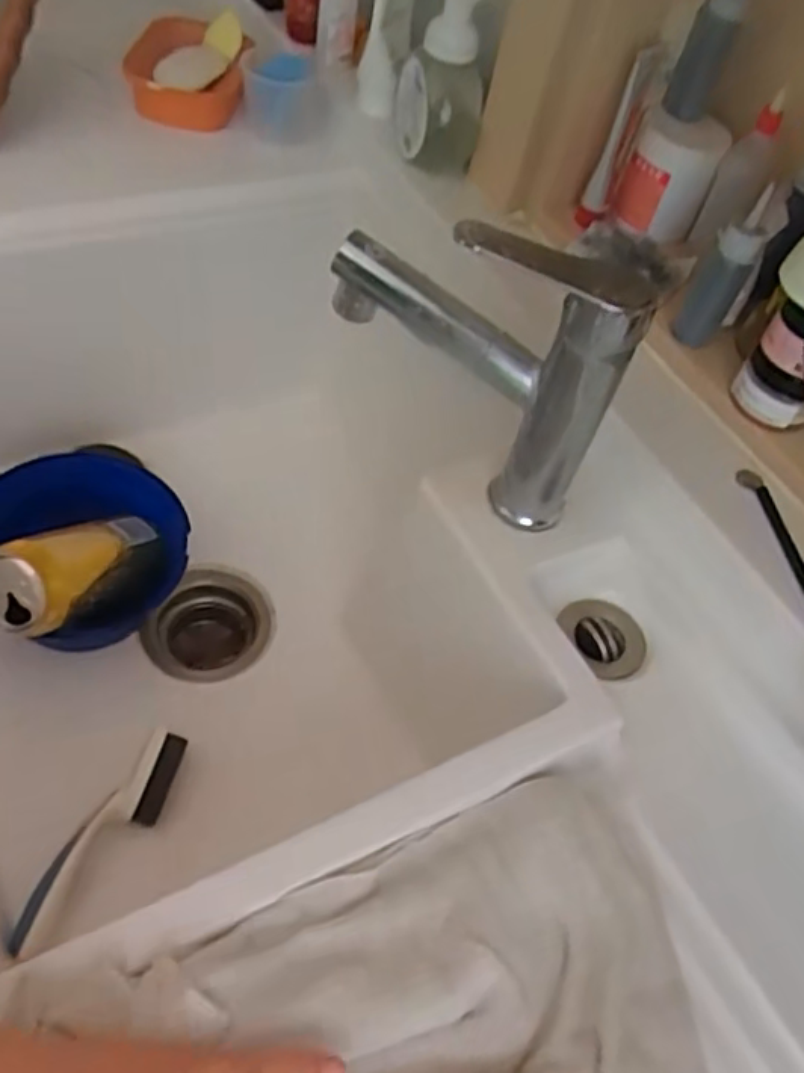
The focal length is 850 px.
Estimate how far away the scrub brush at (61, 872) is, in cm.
59.0
